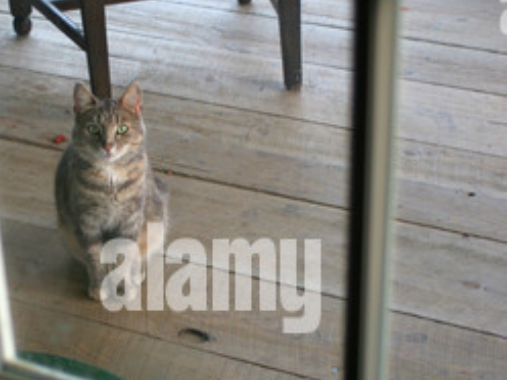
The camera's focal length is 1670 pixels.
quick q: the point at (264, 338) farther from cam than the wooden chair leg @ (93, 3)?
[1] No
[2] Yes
1
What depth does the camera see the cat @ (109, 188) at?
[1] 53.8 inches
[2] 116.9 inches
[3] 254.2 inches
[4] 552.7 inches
2
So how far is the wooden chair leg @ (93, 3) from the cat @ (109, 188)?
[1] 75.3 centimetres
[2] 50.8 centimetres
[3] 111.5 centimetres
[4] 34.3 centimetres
2
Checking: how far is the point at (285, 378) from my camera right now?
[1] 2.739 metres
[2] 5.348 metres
1
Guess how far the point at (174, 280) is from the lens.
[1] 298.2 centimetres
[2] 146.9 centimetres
1
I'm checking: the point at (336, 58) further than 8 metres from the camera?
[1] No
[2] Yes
1
